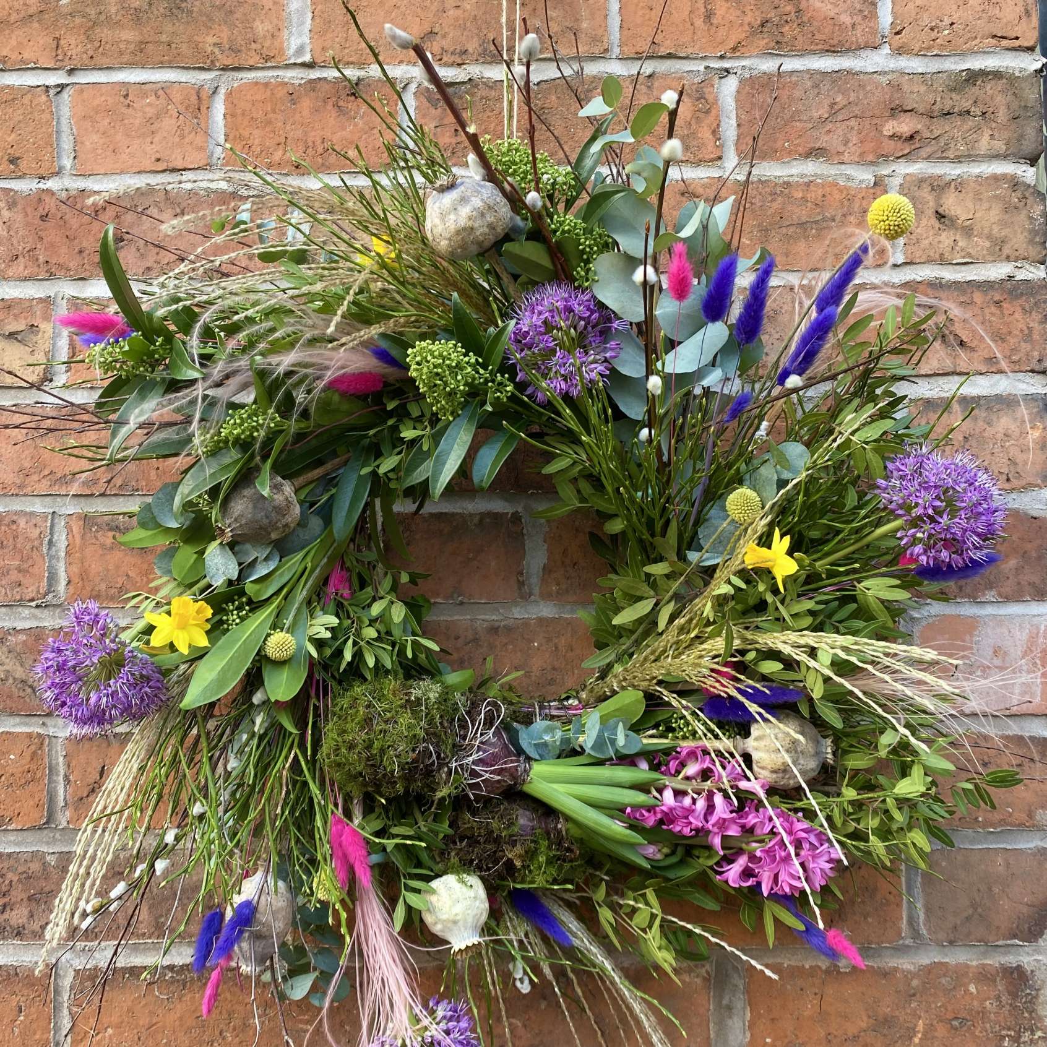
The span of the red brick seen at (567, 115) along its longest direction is 0.219 m.
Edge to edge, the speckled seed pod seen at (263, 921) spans 0.041 m.
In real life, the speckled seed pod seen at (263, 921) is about 0.062 m long.
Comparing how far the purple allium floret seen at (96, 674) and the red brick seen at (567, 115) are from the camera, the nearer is the purple allium floret.
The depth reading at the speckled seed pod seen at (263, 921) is 0.827 m.
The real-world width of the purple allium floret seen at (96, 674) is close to 0.072 m.
